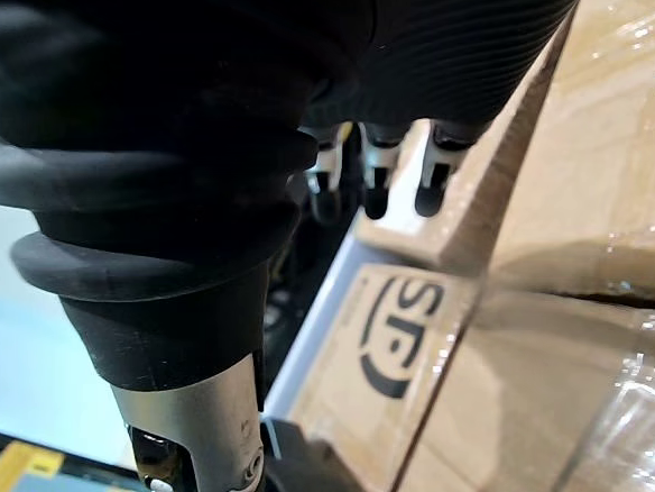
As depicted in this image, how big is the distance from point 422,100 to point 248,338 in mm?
70

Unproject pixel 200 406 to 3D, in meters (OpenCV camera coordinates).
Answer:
(-0.028, 0.035, 0.074)

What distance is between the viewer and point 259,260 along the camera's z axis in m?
0.065

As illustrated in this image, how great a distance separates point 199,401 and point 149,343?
0.063 feet

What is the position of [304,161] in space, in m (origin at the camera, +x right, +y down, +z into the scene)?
(-0.004, -0.017, 0.067)

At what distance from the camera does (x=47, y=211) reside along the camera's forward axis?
5.3 centimetres

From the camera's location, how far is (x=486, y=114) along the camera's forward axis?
0.092 m

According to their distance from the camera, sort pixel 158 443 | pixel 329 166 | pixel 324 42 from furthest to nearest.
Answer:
pixel 329 166 → pixel 158 443 → pixel 324 42

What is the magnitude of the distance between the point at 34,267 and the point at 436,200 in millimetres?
142

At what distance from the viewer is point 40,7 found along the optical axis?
3.7 centimetres

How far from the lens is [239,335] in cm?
7.2

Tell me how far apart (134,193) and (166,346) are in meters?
0.031

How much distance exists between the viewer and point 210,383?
2.84 inches

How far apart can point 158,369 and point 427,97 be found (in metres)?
0.085

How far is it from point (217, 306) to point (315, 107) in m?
0.054

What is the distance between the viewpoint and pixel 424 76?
74 millimetres

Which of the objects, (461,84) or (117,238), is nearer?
(117,238)

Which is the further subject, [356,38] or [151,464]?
[151,464]

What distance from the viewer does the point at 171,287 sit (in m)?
0.057

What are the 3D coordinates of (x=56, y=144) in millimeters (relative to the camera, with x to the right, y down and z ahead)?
(-38, -14, 47)

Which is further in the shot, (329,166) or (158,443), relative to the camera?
(329,166)

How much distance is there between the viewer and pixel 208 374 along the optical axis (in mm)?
71

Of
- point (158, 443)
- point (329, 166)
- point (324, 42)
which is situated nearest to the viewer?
point (324, 42)
